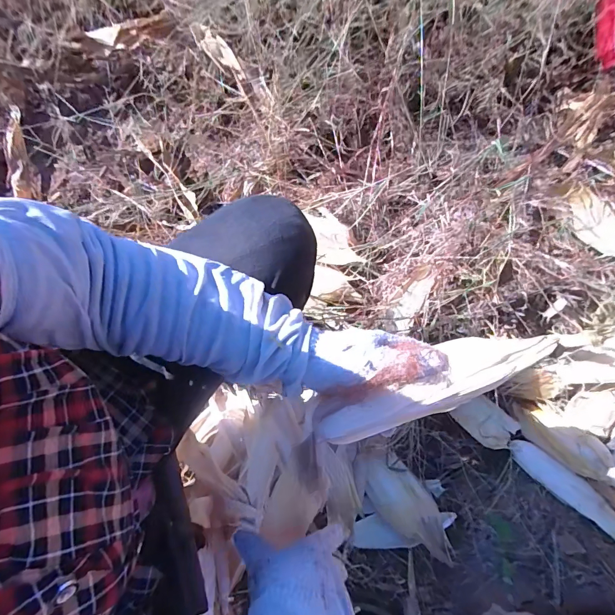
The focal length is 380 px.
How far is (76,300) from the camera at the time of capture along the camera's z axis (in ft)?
0.961

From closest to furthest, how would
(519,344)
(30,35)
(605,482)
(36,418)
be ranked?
1. (36,418)
2. (519,344)
3. (605,482)
4. (30,35)

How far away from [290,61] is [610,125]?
750 mm

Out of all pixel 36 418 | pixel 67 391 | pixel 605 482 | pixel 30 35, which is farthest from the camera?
pixel 30 35

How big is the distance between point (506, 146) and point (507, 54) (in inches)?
10.61

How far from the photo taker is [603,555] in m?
0.645

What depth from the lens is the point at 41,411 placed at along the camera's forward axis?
22.0 centimetres

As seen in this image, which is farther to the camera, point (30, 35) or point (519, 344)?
point (30, 35)

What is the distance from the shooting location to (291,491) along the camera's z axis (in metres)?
0.630

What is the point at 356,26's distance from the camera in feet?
2.579

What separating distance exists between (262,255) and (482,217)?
63.8 cm

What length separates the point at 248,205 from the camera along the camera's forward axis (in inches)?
16.26

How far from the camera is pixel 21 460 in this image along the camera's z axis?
0.678 ft

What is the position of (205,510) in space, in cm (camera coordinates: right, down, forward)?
(-15.9, 31.6, 57.2)

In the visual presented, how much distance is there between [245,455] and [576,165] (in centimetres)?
89.6

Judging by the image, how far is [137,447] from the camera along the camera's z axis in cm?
36.6

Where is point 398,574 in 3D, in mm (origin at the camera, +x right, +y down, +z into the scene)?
(162, 476, 659)

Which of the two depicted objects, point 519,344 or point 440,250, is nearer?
point 519,344

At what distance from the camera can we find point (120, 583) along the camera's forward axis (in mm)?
240

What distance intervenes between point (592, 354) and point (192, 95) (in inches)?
39.91

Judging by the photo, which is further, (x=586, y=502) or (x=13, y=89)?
(x=13, y=89)

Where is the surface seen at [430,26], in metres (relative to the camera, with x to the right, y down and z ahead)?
(0.265, -0.606, 0.839)

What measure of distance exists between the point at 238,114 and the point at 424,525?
960 millimetres
